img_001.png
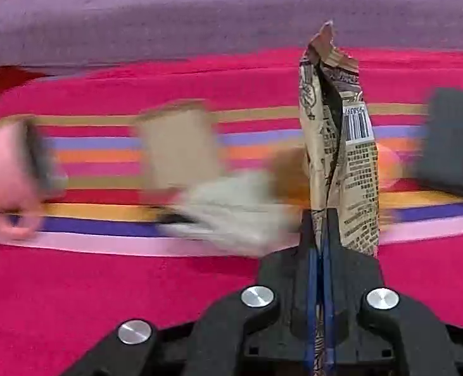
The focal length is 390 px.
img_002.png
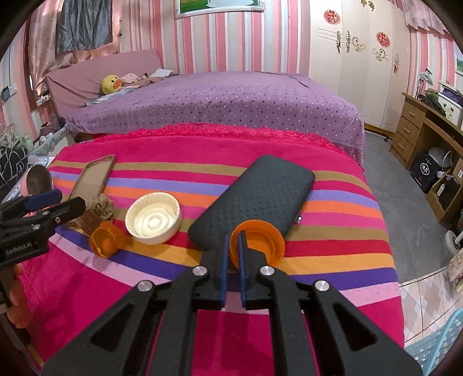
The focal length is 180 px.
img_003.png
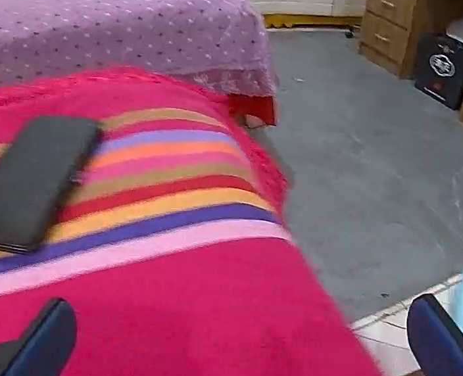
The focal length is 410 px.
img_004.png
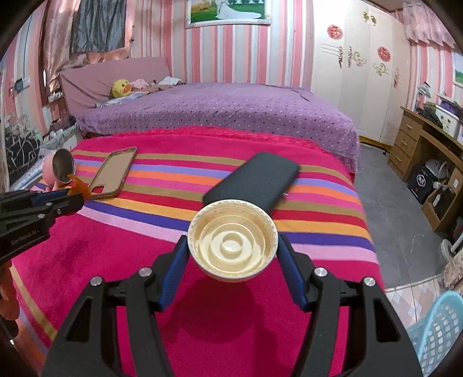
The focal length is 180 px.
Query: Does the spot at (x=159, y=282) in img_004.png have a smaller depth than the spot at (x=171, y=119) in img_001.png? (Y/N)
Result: Y
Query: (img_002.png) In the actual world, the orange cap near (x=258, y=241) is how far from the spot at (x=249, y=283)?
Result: approx. 5.1 centimeters
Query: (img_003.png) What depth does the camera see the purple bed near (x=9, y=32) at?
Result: approx. 82.4 centimeters
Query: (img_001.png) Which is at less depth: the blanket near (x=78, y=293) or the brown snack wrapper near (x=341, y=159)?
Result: the brown snack wrapper
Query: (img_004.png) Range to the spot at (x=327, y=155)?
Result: approx. 32.8 centimeters
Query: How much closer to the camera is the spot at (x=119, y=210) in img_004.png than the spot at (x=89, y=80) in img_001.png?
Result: 25.5 centimeters
